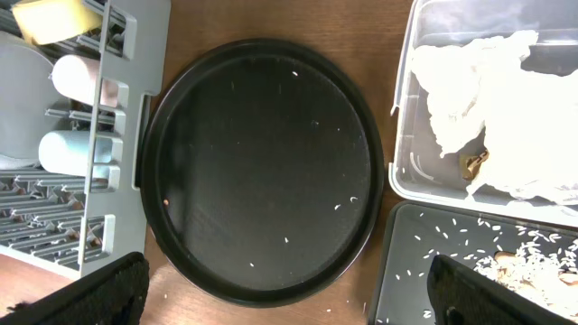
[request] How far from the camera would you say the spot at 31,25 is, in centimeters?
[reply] Around 41.8 cm.
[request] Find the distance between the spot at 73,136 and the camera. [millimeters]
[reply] The depth is 405 mm.
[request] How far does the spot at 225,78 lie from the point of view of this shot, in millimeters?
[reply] 434 mm.
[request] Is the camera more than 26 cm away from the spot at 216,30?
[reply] yes
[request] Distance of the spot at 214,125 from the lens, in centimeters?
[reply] It's 43.8 cm away.
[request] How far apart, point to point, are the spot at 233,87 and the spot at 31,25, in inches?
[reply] Best guess: 11.9 in.
